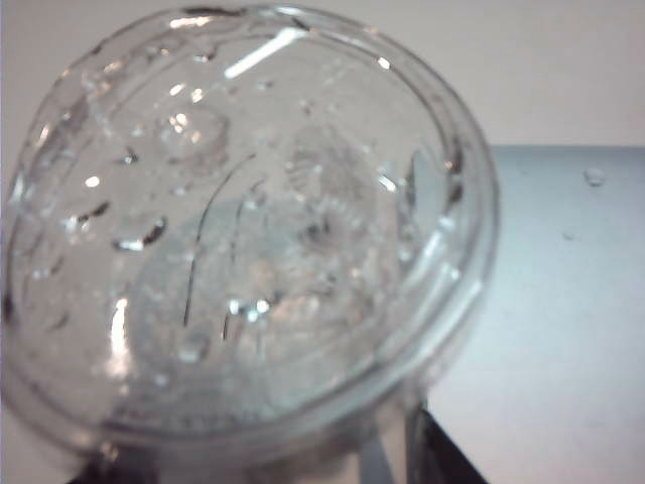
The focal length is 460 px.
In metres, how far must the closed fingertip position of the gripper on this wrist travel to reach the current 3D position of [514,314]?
0.091

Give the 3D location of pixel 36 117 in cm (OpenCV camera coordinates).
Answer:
(-15.3, -6.5, 23.8)

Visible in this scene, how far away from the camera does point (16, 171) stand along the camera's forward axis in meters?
0.218

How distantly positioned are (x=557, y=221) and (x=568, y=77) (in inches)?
4.52

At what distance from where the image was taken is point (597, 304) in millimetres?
152

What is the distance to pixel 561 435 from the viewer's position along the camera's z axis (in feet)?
0.433

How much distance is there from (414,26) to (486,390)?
0.215 meters

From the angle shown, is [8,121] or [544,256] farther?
[8,121]

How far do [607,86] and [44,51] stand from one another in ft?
1.028

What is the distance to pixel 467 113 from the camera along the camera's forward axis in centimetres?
22.4

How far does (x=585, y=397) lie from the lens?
137 millimetres

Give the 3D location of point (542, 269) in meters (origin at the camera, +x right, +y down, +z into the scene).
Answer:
(0.073, 0.009, 0.159)

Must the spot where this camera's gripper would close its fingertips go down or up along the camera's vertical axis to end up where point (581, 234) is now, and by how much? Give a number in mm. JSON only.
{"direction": "up", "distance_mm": 41}

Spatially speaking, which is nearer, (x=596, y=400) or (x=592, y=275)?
(x=596, y=400)

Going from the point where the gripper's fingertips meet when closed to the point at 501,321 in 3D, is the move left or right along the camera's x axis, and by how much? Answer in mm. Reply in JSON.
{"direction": "right", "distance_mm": 65}

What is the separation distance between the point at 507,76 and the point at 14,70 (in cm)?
27.5

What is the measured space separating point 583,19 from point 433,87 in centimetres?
10.9

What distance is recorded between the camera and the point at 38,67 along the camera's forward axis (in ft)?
0.857

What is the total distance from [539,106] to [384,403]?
6.70 inches

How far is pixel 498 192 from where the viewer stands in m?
0.179

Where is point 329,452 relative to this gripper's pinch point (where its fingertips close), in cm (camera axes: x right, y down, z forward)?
(0.9, 2.8, 5.0)

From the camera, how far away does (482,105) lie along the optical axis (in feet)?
0.763

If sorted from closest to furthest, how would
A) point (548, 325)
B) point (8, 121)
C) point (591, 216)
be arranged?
point (548, 325), point (591, 216), point (8, 121)

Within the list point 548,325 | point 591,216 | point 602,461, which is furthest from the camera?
point 591,216

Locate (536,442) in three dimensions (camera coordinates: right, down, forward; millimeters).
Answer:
(59, 57, 131)

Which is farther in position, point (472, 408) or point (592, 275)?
point (592, 275)

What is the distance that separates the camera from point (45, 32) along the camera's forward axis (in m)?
0.279
